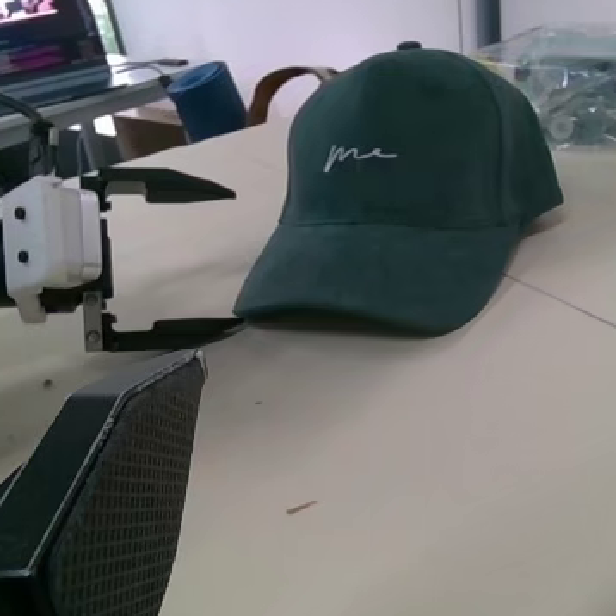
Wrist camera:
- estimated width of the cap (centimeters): 16.4
